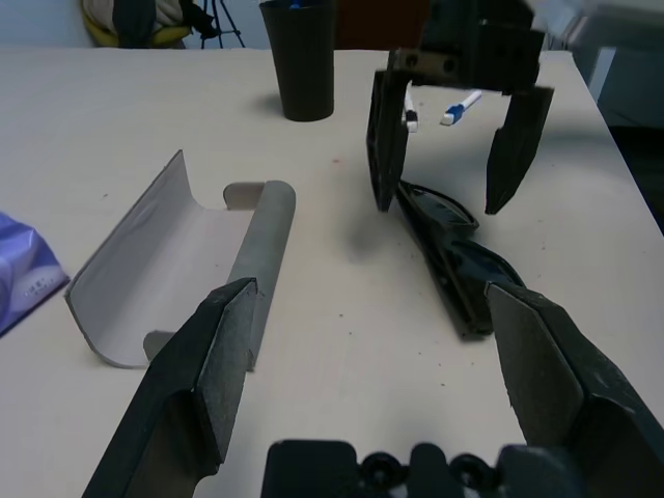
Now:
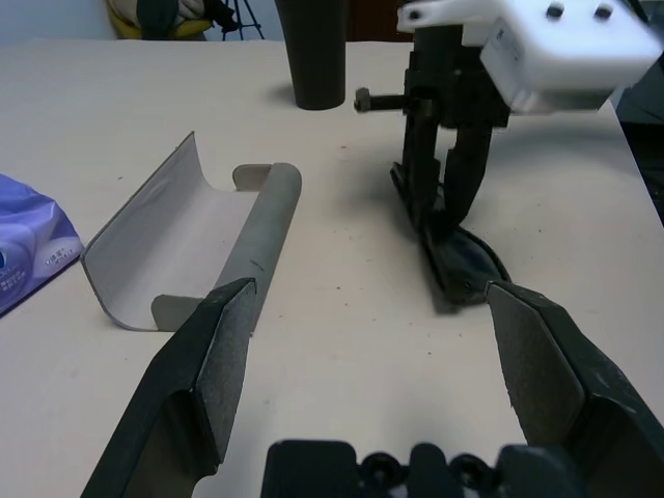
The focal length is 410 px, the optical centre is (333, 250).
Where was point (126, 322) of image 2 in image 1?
[115, 359]
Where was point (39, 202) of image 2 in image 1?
[17, 231]
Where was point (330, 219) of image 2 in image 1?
[327, 239]
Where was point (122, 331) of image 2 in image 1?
[111, 369]
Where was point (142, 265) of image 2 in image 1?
[131, 295]
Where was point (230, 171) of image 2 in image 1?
[221, 190]
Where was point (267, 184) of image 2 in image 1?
[261, 202]
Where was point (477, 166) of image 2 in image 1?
moved
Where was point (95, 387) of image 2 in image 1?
[84, 435]
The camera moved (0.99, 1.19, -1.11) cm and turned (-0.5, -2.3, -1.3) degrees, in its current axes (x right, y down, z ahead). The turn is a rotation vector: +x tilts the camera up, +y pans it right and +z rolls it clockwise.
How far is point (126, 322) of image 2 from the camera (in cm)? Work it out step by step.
In image 1: (115, 359)
Lens distortion: small
With the camera's turn undone = (115, 359) rotated by (0.5, 2.3, 1.3) degrees = (134, 348)
Parallax in y = 348 − 322 = 26 px
Pixels from centre = 348 − 250 = 98 px
Depth = (focal length × move down − pixels from centre × move ahead) ÷ parallax = (410 × 1.19 − 98 × (-1.11)) ÷ 26 = (487.9 − (-108.78)) ÷ 26 = 596.68 ÷ 26 = 22.9 cm
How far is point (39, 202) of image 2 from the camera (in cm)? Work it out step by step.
In image 1: (17, 231)
Lens distortion: small
With the camera's turn undone = (17, 231) rotated by (0.5, 2.3, 1.3) degrees = (43, 221)
Parallax in y = 221 − 202 = 19 px
Pixels from centre = 221 − 250 = -29 px
Depth = (focal length × move down − pixels from centre × move ahead) ÷ parallax = (410 × 1.19 − (-29) × (-1.11)) ÷ 19 = (487.9 − 32.19) ÷ 19 = 455.71 ÷ 19 = 24.0 cm
